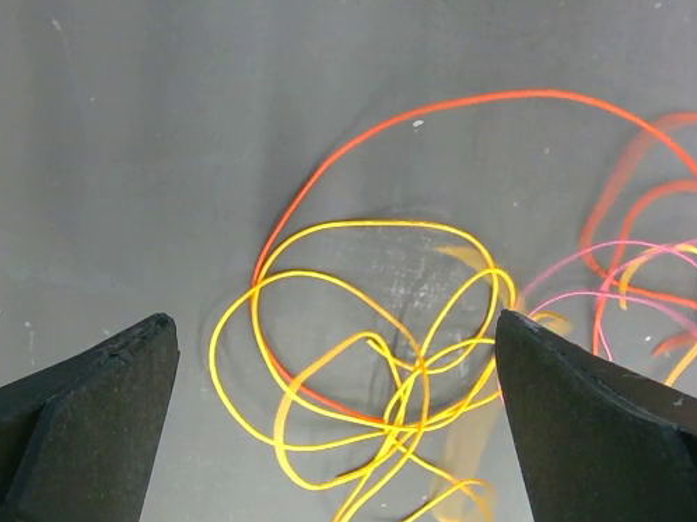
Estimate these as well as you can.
I want to know how far the point at (x=451, y=146) is from the camera.
(A) 24 centimeters
(B) 14 centimeters
(A) 24 centimeters
is the camera less than 10 centimeters away from the point at (x=647, y=2)
(A) Yes
(B) No
(B) No
Quick check: how far is the point at (x=647, y=2) from the point at (x=374, y=27)?
(A) 26 centimeters
(B) 38 centimeters
(C) 18 centimeters
(D) 13 centimeters
(D) 13 centimeters
